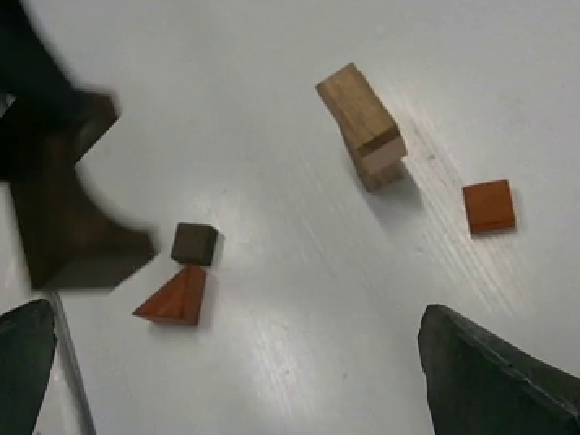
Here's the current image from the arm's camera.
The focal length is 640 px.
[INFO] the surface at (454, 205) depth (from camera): 45 cm
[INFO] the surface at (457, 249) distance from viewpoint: 44 cm
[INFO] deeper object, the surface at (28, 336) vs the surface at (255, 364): the surface at (255, 364)
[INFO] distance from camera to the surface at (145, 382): 48 cm
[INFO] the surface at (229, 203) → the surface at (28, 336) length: 38 cm
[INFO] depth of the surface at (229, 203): 51 cm
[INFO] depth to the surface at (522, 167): 45 cm
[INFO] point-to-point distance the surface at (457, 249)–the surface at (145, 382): 25 cm
